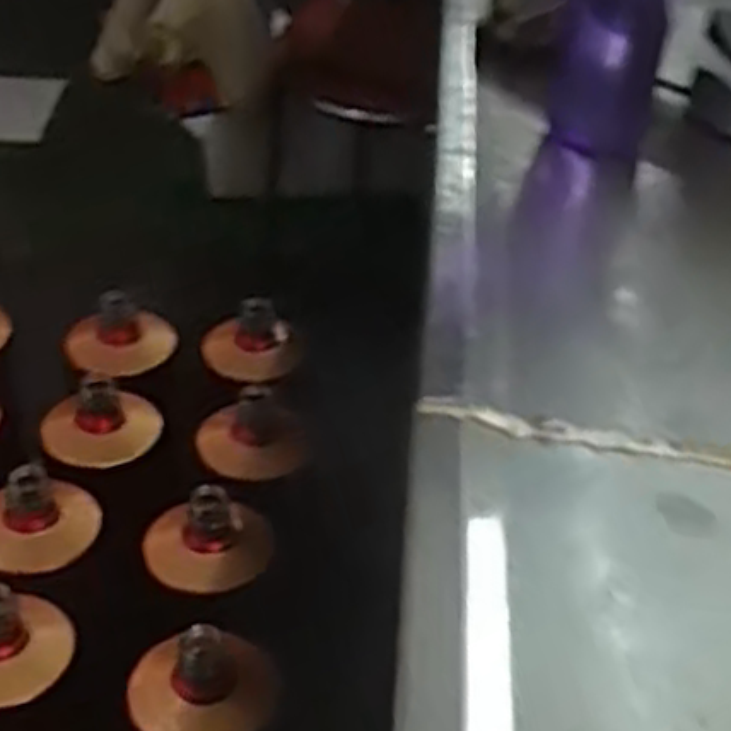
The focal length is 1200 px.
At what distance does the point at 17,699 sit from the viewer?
0.638 m

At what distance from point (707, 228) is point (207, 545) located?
1.270 feet

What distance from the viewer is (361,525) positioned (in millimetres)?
703

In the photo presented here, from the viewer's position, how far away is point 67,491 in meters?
0.770

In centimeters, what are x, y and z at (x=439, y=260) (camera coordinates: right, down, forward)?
(4.4, -6.2, 70.1)

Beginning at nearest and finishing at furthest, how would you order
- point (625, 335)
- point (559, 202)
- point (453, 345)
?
point (453, 345) → point (625, 335) → point (559, 202)

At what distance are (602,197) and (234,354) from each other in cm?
28.4

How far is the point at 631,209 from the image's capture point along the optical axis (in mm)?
804

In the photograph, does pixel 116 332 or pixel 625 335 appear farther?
pixel 116 332

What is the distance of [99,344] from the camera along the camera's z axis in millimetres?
873

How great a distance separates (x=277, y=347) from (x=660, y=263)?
0.918 feet

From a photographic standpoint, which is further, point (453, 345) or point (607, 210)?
point (607, 210)

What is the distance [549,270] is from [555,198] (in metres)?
0.074

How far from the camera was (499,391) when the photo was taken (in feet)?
1.972

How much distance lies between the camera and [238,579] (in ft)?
2.354

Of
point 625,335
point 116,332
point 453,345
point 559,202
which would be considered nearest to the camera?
point 453,345

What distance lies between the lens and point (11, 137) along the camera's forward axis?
6.993 ft

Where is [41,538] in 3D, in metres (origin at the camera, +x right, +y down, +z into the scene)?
(-0.203, 0.109, 0.753)

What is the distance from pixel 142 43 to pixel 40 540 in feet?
2.896

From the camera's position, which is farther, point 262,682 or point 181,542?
point 181,542

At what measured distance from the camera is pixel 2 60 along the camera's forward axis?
94.96 inches

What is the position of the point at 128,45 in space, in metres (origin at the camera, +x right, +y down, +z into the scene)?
(-0.292, -0.395, 1.461)

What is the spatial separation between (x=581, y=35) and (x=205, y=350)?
344 mm
